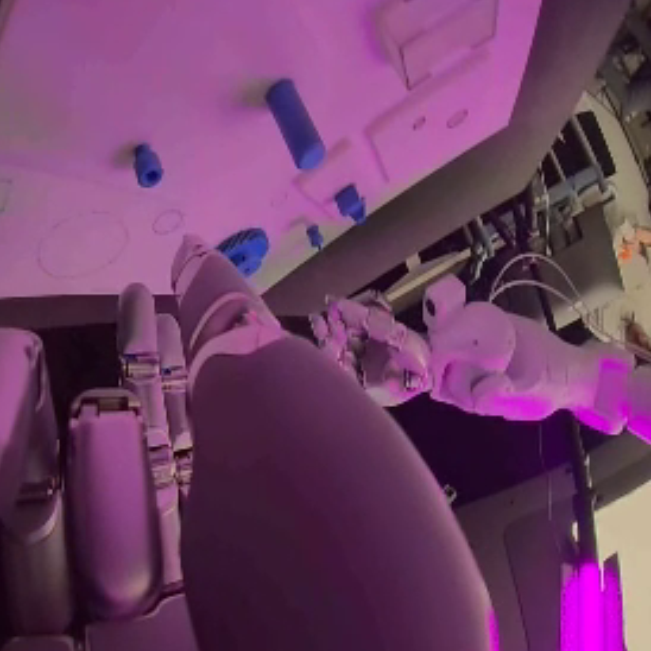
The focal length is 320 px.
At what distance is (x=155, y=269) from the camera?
0.253 metres

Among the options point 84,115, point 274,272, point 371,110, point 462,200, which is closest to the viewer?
point 84,115

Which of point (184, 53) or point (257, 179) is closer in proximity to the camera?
point (184, 53)

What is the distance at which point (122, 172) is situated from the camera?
0.149m

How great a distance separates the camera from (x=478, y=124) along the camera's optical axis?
0.315m

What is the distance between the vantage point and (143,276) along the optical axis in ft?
0.817

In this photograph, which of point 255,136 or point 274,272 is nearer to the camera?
point 255,136

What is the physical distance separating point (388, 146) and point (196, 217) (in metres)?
0.170

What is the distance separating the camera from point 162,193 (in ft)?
0.606

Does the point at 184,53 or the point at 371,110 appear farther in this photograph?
the point at 371,110

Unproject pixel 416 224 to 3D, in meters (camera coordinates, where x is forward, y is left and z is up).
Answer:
(0.563, -0.164, 0.144)

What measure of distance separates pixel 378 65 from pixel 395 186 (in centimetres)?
18.1

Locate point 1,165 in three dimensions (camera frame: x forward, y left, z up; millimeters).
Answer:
(91, 139, 69)

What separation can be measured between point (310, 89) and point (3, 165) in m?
0.167

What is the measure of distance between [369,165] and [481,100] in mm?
122

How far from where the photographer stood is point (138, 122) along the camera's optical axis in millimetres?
132

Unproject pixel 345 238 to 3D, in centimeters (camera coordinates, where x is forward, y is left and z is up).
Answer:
(45.3, -3.0, 9.7)

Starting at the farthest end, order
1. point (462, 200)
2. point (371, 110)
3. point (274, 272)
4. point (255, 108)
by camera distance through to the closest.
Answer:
point (462, 200)
point (274, 272)
point (371, 110)
point (255, 108)

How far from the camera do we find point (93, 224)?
0.542ft

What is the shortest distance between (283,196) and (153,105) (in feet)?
0.487

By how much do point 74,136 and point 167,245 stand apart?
12.5 cm

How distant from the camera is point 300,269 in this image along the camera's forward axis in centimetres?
47.0

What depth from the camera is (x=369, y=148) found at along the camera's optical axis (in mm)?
266
